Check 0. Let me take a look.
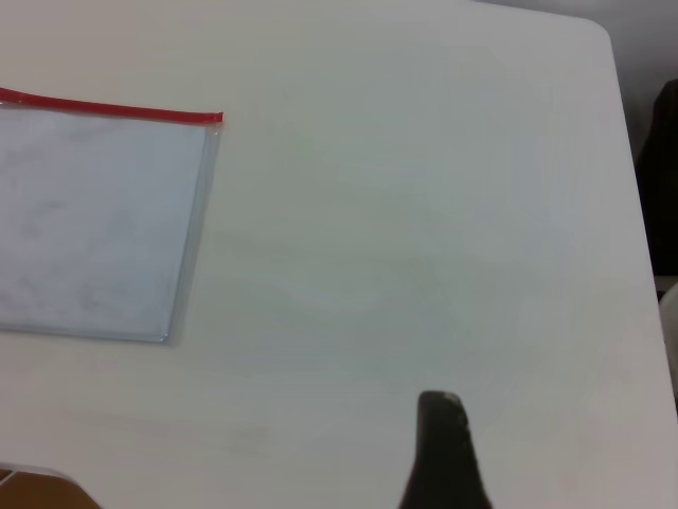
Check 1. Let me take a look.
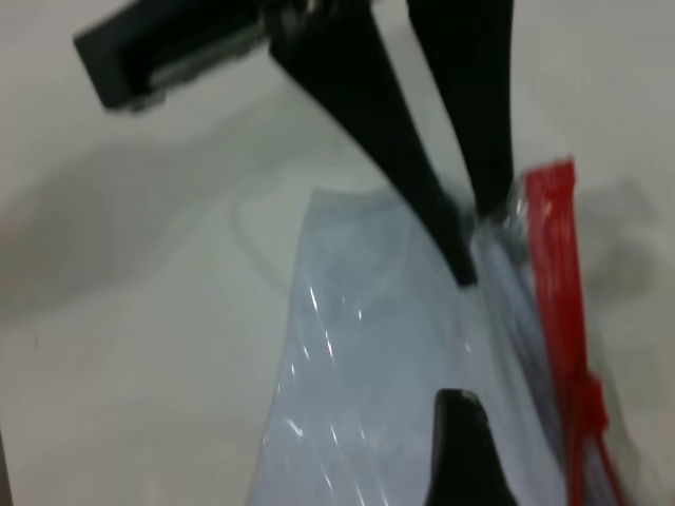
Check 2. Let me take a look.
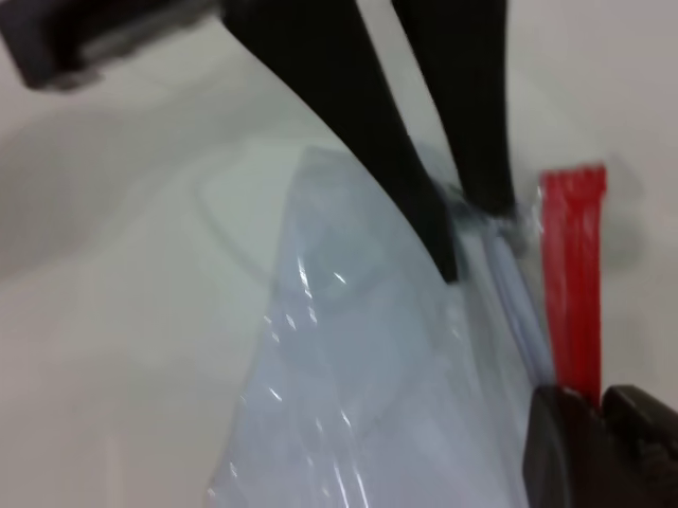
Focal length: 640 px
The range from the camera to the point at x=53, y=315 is 36 centimetres.
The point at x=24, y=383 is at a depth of 35 centimetres.
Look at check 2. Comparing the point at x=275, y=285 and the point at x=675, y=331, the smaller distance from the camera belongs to the point at x=675, y=331.
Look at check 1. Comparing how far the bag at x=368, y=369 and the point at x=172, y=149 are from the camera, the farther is the point at x=172, y=149.
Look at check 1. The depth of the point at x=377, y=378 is 31 centimetres.
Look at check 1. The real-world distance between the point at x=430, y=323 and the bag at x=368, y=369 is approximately 4 centimetres.
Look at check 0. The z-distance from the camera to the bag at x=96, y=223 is 54 centimetres.
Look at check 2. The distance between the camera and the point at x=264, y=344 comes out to 31 centimetres.
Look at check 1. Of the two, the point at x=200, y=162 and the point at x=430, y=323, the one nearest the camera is the point at x=430, y=323.
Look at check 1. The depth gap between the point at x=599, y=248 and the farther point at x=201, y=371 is 5 centimetres.
